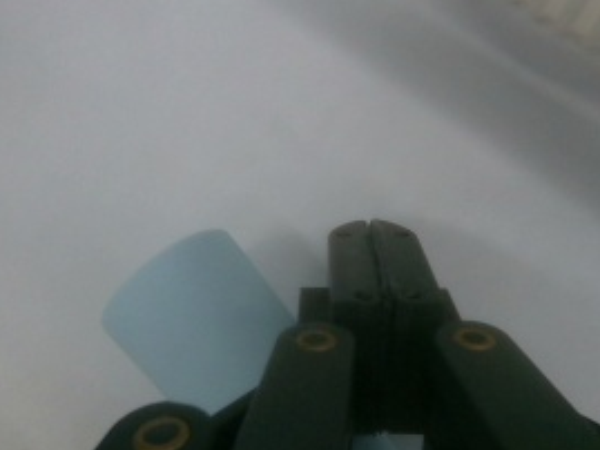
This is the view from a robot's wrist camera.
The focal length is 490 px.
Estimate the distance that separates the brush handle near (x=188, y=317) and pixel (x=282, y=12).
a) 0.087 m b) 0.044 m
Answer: a) 0.087 m
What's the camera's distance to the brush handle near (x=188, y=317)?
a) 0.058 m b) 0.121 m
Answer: b) 0.121 m
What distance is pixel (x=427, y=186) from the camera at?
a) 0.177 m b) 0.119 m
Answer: b) 0.119 m
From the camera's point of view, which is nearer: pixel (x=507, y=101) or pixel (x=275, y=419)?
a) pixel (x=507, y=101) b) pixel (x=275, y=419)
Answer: b) pixel (x=275, y=419)
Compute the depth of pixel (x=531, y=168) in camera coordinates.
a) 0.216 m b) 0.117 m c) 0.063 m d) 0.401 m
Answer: b) 0.117 m
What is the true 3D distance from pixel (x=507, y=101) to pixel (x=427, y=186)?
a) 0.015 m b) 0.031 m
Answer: b) 0.031 m
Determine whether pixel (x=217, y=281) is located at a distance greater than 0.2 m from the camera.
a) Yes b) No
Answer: b) No
